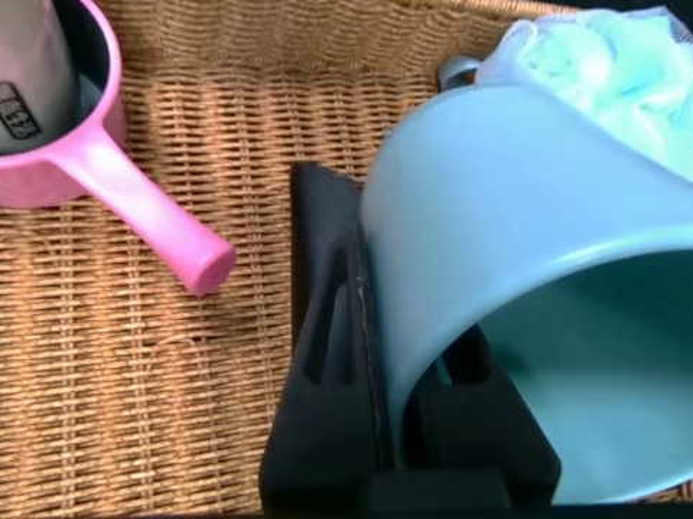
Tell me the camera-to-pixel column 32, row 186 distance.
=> 17.7 cm
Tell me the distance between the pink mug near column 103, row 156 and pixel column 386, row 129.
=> 16.5 cm
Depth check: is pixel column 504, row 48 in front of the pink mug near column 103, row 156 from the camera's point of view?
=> no
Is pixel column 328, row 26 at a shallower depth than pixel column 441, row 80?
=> yes
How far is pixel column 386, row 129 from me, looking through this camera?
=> 27.9 cm
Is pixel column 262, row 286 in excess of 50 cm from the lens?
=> no
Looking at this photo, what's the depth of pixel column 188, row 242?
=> 15.6 cm
